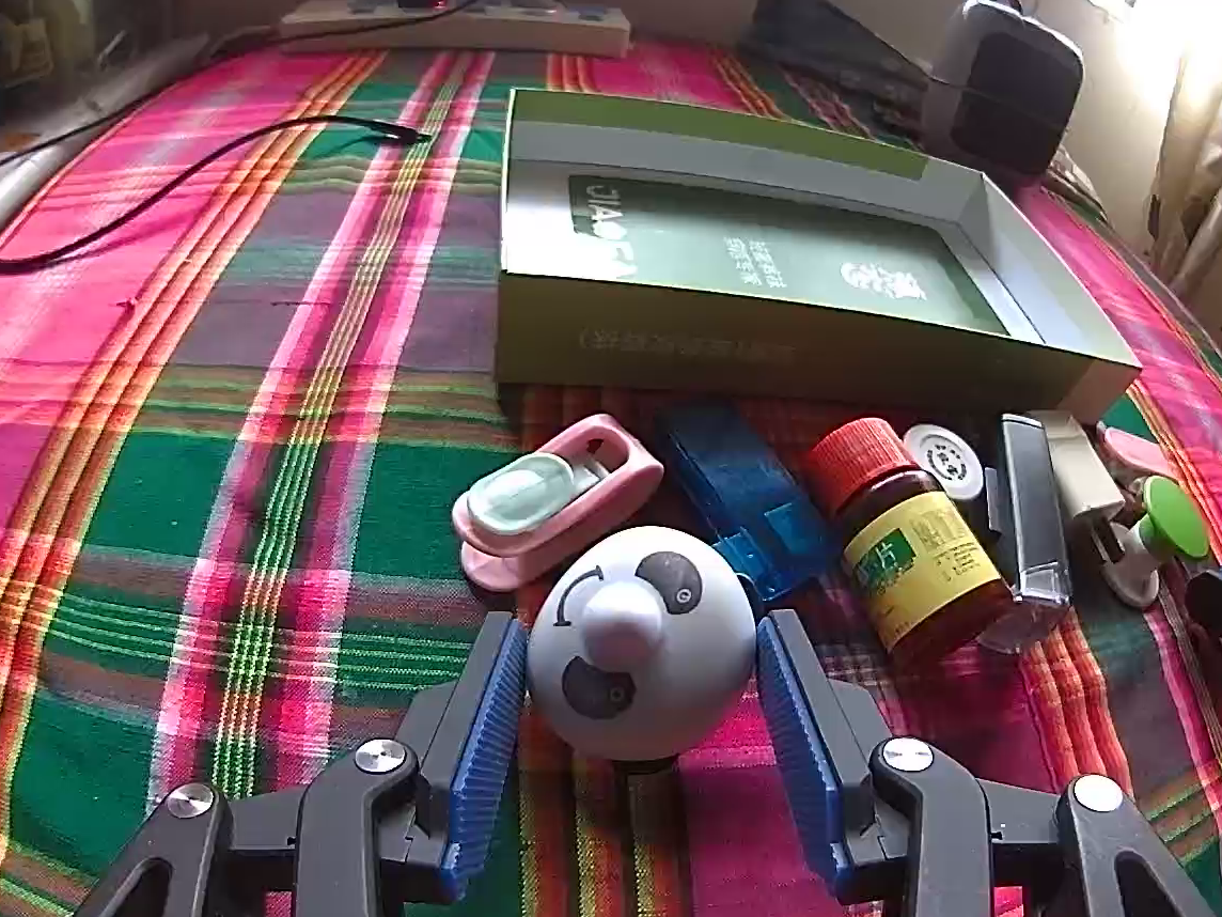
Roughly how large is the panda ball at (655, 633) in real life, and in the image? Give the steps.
Real span ≈ 4.4 cm
Edges: (556, 733), (727, 562)
Span in the image = √((727 − 556)² + (733 − 562)²) = 242 px
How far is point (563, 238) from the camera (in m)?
0.227
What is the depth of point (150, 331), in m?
0.166
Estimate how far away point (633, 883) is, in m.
0.103
